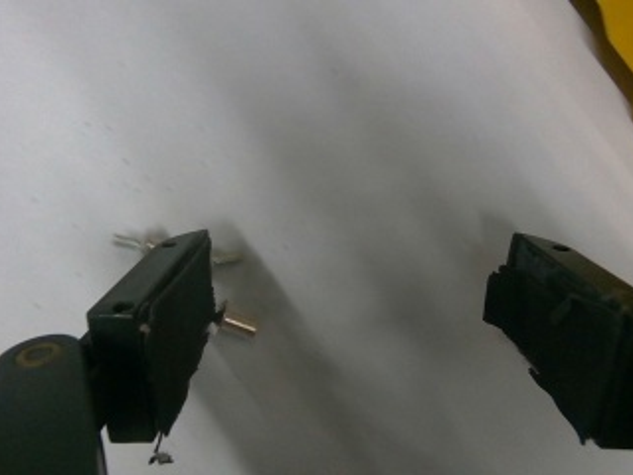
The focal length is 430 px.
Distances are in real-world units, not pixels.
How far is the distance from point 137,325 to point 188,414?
5.8 centimetres

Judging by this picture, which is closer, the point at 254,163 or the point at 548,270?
the point at 548,270

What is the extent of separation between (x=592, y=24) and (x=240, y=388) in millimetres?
151

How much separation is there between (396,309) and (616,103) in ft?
0.310

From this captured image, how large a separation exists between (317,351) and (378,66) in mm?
82

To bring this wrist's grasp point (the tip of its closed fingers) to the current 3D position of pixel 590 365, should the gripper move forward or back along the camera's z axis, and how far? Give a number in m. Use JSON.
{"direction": "back", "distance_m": 0.044}

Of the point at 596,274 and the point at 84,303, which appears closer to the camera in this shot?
the point at 596,274

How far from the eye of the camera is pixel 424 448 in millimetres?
116

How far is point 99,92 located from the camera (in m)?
0.113

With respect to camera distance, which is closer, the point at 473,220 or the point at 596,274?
the point at 596,274

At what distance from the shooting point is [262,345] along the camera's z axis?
4.45 inches

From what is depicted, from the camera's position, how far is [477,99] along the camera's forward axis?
0.127m

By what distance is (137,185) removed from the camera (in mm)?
112

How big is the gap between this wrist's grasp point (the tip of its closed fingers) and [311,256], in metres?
0.010

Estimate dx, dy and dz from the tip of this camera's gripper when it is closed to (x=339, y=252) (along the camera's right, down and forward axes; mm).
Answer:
(-2, -2, 5)

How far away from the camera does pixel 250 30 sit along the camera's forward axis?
0.120m

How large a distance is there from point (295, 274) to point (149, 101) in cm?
6.1

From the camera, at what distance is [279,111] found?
11.9 cm

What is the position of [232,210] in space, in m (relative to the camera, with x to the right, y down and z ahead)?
(-0.023, -0.007, 0.115)

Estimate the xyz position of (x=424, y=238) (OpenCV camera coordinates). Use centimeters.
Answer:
(3.0, 0.0, 12.1)

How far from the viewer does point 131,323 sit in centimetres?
6.1

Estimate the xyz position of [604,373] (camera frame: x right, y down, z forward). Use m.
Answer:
(0.044, 0.021, 0.066)

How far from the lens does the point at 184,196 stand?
0.373 ft

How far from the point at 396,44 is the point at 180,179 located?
73 mm

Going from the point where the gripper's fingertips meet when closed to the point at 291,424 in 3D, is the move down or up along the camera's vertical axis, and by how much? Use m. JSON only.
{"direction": "down", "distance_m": 0.043}
